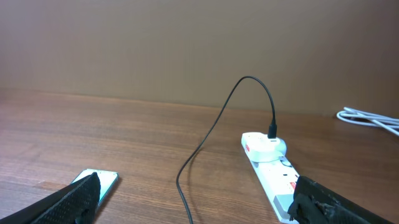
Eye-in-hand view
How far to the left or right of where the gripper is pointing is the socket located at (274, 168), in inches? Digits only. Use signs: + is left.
-5.1
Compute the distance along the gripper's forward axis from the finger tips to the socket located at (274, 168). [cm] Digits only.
20.1
